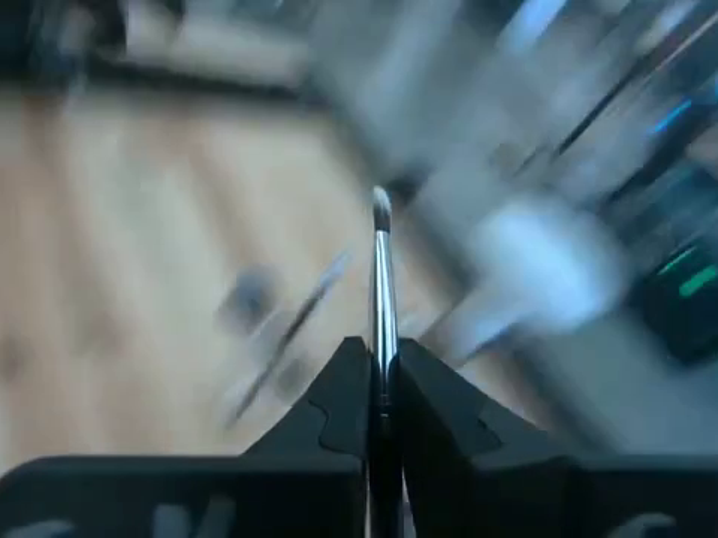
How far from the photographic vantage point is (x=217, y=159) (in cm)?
43.0

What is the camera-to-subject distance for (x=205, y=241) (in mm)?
365

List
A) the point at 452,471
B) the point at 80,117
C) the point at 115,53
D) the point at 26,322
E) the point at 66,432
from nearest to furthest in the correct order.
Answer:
1. the point at 452,471
2. the point at 66,432
3. the point at 26,322
4. the point at 80,117
5. the point at 115,53

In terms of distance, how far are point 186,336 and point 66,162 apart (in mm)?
169

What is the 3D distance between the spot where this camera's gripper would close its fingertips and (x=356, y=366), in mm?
23

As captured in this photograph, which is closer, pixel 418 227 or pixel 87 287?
pixel 87 287

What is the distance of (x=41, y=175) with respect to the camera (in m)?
0.333

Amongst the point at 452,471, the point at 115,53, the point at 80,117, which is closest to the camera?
the point at 452,471

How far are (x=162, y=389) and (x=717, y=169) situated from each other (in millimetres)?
2023

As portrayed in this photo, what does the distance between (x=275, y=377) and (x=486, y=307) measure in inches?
6.22

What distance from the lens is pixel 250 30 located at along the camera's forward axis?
1.954ft

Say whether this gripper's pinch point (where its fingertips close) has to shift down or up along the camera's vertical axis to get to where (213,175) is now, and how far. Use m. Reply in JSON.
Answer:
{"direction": "up", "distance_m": 0.100}

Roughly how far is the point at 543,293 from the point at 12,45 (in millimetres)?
464

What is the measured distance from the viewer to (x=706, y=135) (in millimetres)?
1714

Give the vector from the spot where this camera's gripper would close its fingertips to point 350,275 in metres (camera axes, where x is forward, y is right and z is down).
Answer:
(0.304, -0.012, -0.013)

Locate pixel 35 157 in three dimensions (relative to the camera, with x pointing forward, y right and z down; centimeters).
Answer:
(34.0, -23.7, -8.1)

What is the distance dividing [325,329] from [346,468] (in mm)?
333

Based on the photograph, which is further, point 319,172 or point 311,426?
point 319,172

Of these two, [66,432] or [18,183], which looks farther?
[18,183]

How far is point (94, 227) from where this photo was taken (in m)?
0.327

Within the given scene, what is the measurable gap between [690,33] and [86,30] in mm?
1900

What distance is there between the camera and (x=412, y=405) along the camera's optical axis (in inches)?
3.23

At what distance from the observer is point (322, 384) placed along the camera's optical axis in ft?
0.261

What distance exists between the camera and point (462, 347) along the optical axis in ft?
1.236

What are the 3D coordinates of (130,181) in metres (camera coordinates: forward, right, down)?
(0.367, -0.178, -0.068)

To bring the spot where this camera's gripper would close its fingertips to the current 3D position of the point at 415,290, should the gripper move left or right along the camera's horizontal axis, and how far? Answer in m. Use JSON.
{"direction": "right", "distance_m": 0.045}

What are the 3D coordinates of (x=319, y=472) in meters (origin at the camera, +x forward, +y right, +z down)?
(0.035, -0.003, 0.015)
